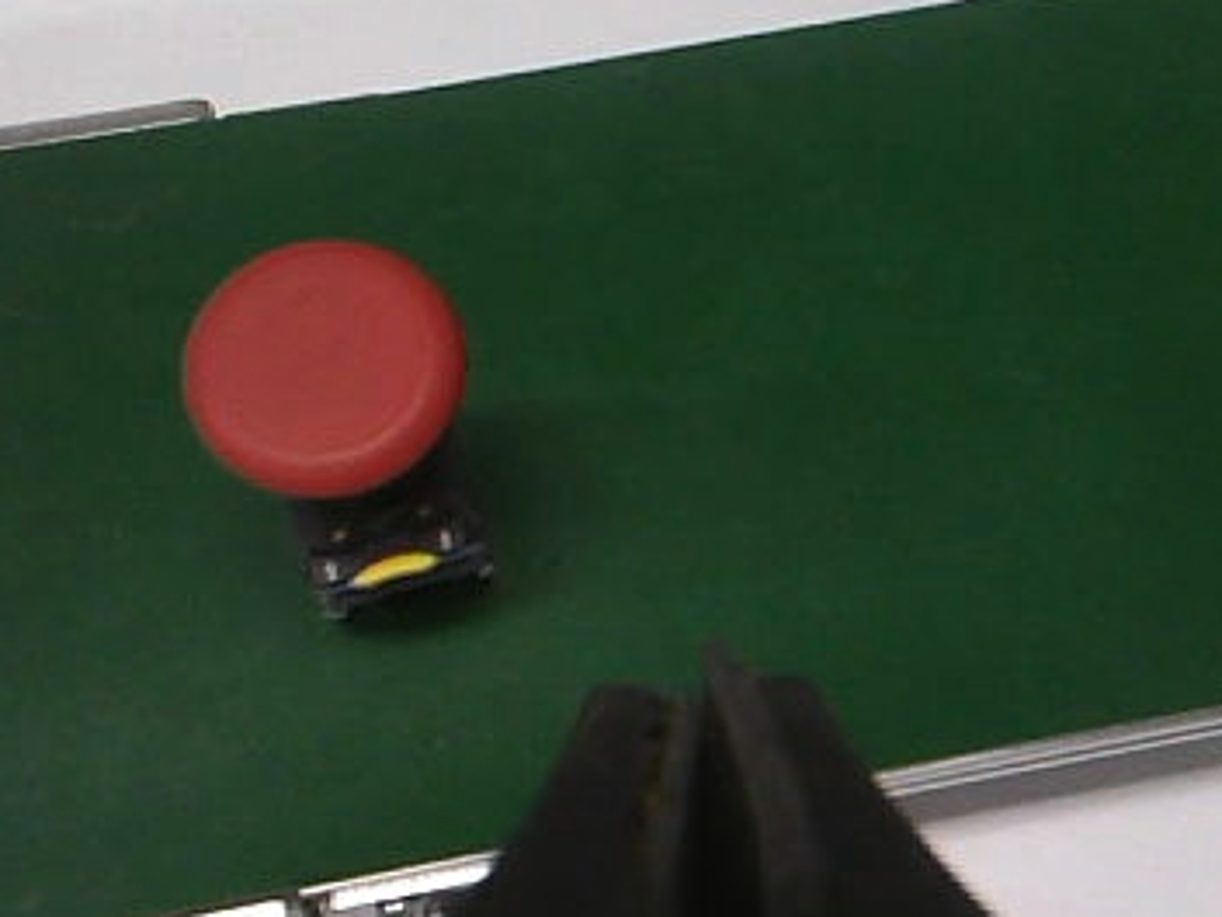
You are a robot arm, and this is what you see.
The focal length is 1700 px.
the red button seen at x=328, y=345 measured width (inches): 1.6
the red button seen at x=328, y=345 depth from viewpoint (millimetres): 253
